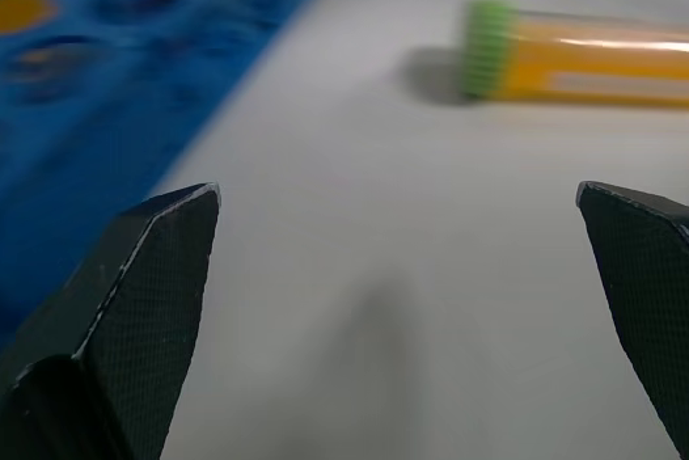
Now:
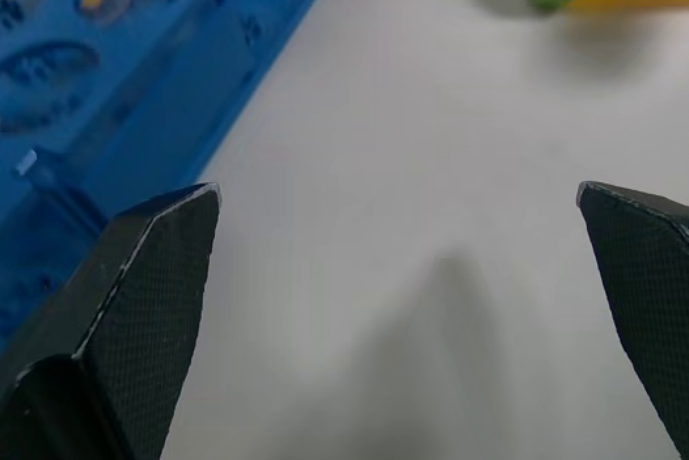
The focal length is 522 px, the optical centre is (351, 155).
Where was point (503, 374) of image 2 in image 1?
out of view
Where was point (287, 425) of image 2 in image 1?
out of view
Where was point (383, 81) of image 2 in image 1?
[310, 159]
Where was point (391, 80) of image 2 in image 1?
[318, 159]
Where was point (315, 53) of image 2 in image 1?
[248, 125]
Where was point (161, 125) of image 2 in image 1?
[77, 202]
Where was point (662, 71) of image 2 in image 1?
[571, 165]
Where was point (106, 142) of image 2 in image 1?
[13, 225]
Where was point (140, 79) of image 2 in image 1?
[56, 161]
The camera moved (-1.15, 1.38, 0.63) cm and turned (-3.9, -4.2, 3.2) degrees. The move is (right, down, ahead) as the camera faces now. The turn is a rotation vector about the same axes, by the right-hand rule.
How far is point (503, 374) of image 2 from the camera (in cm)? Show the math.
In image 1: out of view, so can't triangulate
Depth ≈ 11.2 cm
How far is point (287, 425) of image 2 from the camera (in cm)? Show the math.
In image 1: out of view, so can't triangulate
Depth ≈ 10.8 cm
